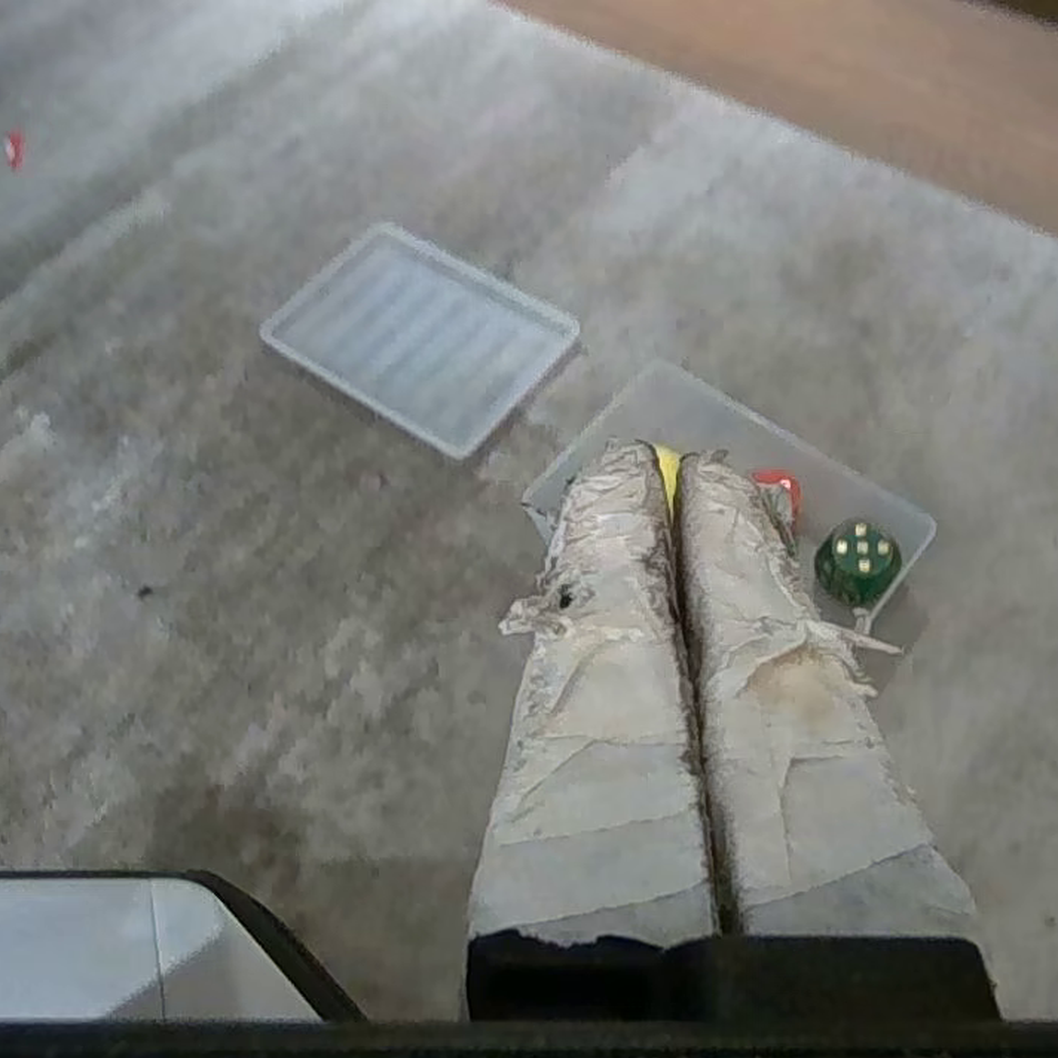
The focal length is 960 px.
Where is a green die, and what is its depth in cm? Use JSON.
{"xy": [856, 562], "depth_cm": 71.0}
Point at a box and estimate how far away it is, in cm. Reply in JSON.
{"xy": [892, 513], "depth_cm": 73.3}
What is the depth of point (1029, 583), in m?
0.75
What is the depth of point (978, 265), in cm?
90.9
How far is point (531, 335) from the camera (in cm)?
90.8
